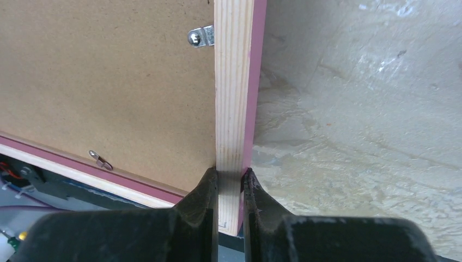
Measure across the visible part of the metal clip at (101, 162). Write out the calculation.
Physical size ≈ 2.7 cm
Edges: (88, 152), (111, 170)
Size in pixels = √((111 - 88)² + (170 - 152)²) = 29 px
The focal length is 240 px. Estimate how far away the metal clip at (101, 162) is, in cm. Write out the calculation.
Distance from the camera = focal length × physical size / size in pixels = 240 × 2.7 / 29 = 22.3 cm
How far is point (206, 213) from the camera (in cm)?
7.9
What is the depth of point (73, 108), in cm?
19.2
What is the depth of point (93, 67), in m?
0.163
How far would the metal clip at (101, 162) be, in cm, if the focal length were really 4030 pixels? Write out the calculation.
Distance from the camera = focal length × physical size / size in pixels = 4030 × 2.7 / 29 = 375.2 cm
